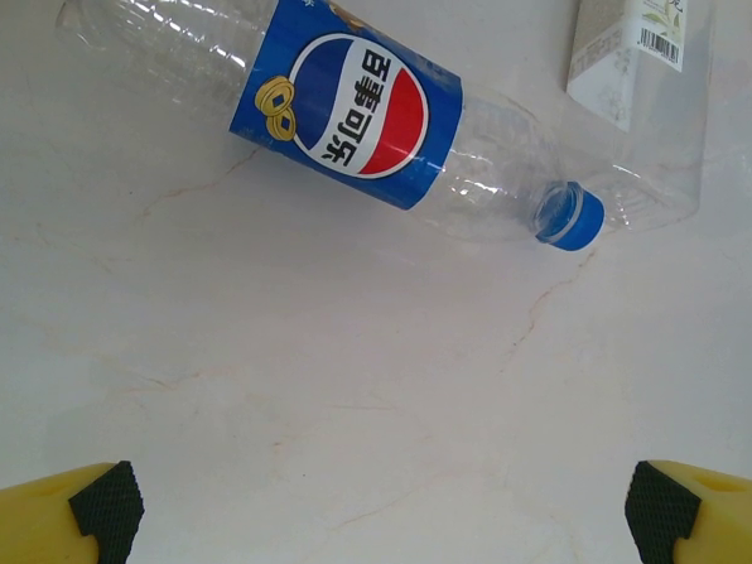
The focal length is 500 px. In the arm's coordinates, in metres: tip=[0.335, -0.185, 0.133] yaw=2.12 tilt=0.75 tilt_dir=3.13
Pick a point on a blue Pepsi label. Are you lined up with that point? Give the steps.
Blue Pepsi label: pixel (341, 100)
Where the gripper would land if lowered straight down: (251, 434)
Error right in the picture ≈ 0.016 m
Error up in the picture ≈ 0.117 m
Picture right, in the arm's axes = (cos(yaw), sin(yaw)) = (cos(2.12), sin(2.12)) = (-0.522, 0.853)
Picture up, in the arm's axes = (-sin(yaw), cos(yaw)) = (-0.853, -0.522)
Move = error right × picture right + error up × picture up = 0.016 × (-0.522, 0.853) + 0.117 × (-0.853, -0.522) = (-0.108, -0.047) m
Target = tip + move = (0.335, -0.185) + (-0.108, -0.047) = (0.227, -0.232) m
Length of the move = √((-0.108)² + (-0.047)²) = 0.118 m
Lined up (within 0.02 m)? 0.118 ≥ 0.02, so no
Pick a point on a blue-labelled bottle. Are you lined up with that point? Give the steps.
Blue-labelled bottle: pixel (293, 75)
Where the gripper would land if lowered straight down: (251, 434)
Error right in the picture ≈ 0.000 m
Error up in the picture ≈ 0.122 m
Picture right, in the arm's axes = (cos(yaw), sin(yaw)) = (cos(2.12), sin(2.12)) = (-0.522, 0.853)
Picture up, in the arm's axes = (-sin(yaw), cos(yaw)) = (-0.853, -0.522)
Move = error right × picture right + error up × picture up = 0.000 × (-0.522, 0.853) + 0.122 × (-0.853, -0.522) = (-0.104, -0.064) m
Target = tip + move = (0.335, -0.185) + (-0.104, -0.064) = (0.231, -0.249) m
Length of the move = √((-0.104)² + (-0.064)²) = 0.122 m
Lined up (within 0.02 m)? 0.122 ≥ 0.02, so no
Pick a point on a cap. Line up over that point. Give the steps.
Cap: pixel (570, 217)
Where the gripper would land if lowered straight down: (251, 434)
Error right in the picture ≈ 0.135 m
Error up in the picture ≈ 0.093 m
Picture right, in the arm's axes = (cos(yaw), sin(yaw)) = (cos(2.12), sin(2.12)) = (-0.522, 0.853)
Picture up, in the arm's axes = (-sin(yaw), cos(yaw)) = (-0.853, -0.522)
Move = error right × picture right + error up × picture up = 0.135 × (-0.522, 0.853) + 0.093 × (-0.853, -0.522) = (-0.150, 0.067) m
Target = tip + move = (0.335, -0.185) + (-0.150, 0.067) = (0.185, -0.118) m
Length of the move = √((-0.150)² + 0.067²) = 0.164 m
Lined up before moving (within 0.02 m)? 0.164 ≥ 0.02, so no
